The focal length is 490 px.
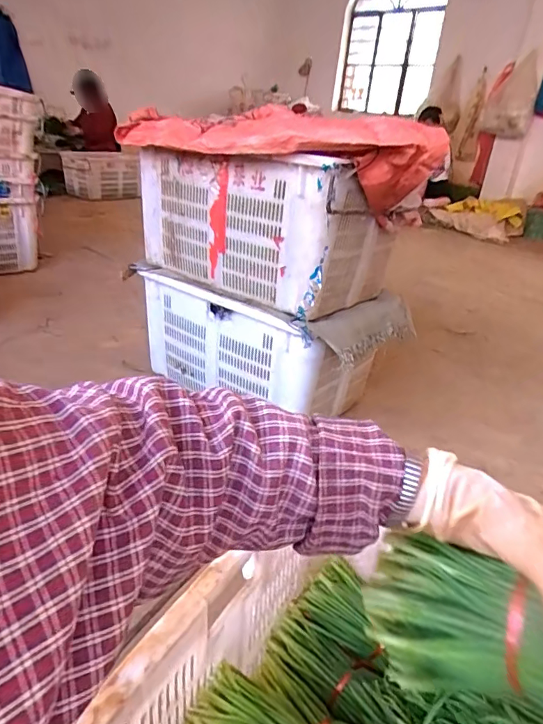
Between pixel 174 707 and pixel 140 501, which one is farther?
pixel 174 707

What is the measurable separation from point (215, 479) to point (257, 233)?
0.94m

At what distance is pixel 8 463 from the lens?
208 mm

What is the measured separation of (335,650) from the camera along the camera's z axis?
623 millimetres

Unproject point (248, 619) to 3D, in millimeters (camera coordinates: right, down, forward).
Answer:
(-27, 305, 575)

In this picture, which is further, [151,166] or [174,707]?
[151,166]

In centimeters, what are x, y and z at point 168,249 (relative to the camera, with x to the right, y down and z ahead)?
(-27.6, -30.3, 131.0)

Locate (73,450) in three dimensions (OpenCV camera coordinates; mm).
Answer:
(-97, 43, 238)

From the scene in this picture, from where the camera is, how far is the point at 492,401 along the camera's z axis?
172.9 centimetres

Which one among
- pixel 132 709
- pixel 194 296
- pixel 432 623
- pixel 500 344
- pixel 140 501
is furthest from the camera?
pixel 500 344

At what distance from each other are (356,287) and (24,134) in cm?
139.3

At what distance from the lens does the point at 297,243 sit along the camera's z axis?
1.09 m

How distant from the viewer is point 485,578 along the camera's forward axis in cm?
33.7

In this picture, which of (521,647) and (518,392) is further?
(518,392)

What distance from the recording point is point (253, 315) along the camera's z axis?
3.955 ft

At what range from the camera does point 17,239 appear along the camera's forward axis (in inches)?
79.73

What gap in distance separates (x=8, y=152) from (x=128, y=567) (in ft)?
6.50

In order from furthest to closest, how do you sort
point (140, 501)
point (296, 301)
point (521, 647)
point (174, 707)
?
point (296, 301), point (174, 707), point (521, 647), point (140, 501)

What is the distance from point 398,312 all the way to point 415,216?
0.27 meters

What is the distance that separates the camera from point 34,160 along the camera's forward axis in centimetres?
194.1

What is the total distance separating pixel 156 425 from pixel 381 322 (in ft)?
3.66

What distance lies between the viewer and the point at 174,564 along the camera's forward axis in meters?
0.30

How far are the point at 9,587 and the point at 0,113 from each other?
1985 mm
